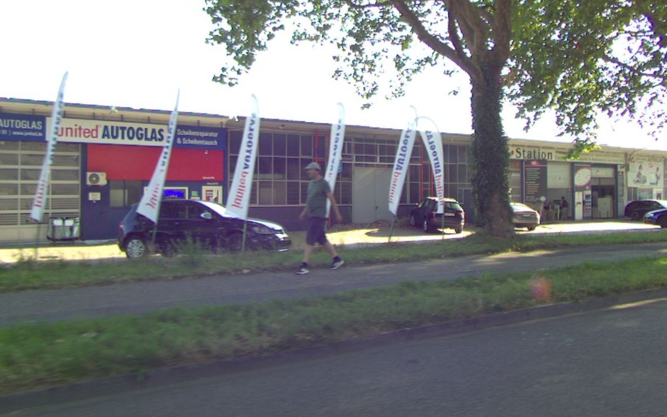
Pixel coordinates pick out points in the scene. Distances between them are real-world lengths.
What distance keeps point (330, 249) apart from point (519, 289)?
3393 millimetres

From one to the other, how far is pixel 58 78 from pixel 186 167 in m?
15.5

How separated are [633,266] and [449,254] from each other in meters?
3.00

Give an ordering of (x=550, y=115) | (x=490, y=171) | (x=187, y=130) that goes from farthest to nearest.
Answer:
(x=550, y=115)
(x=187, y=130)
(x=490, y=171)

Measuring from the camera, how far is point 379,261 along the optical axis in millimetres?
9843

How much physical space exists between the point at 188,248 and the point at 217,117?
16582 millimetres

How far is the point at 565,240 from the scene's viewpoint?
1370 cm

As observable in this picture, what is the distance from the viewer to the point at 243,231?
11315 millimetres

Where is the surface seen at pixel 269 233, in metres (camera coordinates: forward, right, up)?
(11.55, -1.35, -0.51)

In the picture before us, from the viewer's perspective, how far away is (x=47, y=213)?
21439 mm

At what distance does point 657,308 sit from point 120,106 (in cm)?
2070

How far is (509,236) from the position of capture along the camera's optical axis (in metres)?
13.4

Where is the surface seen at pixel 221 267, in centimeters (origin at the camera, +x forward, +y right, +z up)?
(864, -175, -88)

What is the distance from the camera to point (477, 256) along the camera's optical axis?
10755mm

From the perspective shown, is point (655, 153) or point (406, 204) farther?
point (655, 153)

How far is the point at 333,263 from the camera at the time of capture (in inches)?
372

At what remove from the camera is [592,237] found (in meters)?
14.7

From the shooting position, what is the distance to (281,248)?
1081 cm

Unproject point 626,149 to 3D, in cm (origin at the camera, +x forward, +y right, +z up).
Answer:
(4622, 2305, 460)

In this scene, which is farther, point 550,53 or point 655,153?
point 655,153

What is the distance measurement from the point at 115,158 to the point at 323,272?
677 inches

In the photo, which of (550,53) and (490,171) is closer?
(490,171)

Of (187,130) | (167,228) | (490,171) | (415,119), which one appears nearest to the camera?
(167,228)
